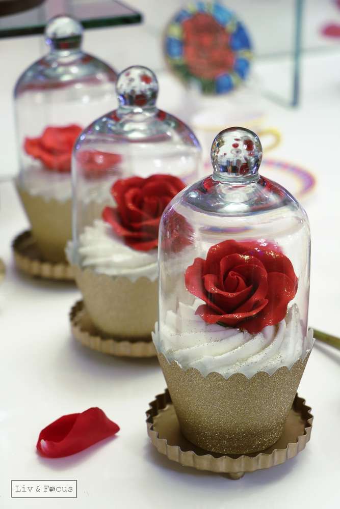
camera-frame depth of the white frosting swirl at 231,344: 62 cm
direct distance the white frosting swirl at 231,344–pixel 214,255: 4 cm
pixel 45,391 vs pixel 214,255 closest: pixel 214,255
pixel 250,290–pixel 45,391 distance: 17 cm
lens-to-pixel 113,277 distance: 73 cm
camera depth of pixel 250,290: 62 cm
